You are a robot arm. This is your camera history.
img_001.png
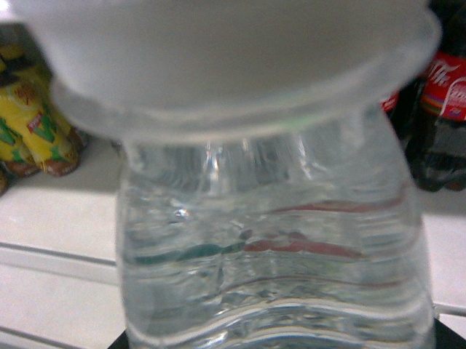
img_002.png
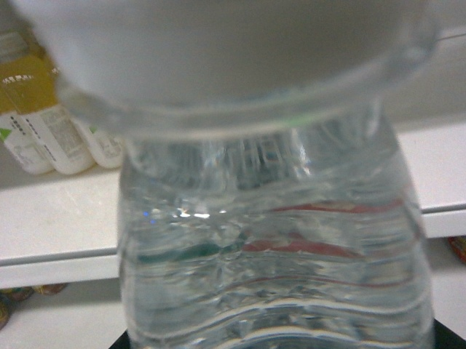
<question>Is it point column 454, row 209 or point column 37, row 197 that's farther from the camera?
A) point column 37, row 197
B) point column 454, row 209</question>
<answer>A</answer>
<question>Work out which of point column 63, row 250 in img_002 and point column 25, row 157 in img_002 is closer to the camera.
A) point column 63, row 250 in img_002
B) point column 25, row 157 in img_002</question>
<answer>A</answer>
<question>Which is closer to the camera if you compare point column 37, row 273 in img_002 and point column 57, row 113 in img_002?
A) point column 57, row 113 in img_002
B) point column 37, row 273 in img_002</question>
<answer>B</answer>
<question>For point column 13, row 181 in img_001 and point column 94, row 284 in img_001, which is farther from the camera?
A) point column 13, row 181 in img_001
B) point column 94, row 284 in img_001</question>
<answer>A</answer>
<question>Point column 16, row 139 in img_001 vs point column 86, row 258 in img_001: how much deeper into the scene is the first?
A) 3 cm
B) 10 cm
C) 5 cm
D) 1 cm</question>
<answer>B</answer>
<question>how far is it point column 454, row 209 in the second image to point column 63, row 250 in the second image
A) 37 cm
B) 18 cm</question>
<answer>A</answer>
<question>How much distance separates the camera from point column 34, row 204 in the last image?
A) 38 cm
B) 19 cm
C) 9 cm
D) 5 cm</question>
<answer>A</answer>
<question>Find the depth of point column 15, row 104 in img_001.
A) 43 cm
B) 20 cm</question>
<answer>A</answer>
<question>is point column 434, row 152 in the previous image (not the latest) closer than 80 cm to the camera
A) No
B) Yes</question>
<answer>B</answer>
